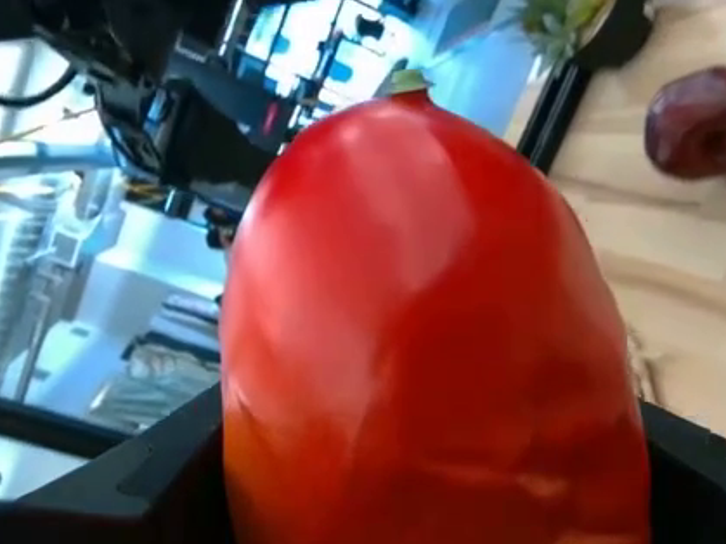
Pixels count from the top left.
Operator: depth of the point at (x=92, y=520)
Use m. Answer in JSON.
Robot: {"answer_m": 0.05}
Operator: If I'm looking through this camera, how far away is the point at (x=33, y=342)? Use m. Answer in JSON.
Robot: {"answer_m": 4.60}
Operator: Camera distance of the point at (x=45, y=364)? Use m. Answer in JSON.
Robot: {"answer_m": 4.85}
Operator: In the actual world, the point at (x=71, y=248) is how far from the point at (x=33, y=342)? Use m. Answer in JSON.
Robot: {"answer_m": 0.84}
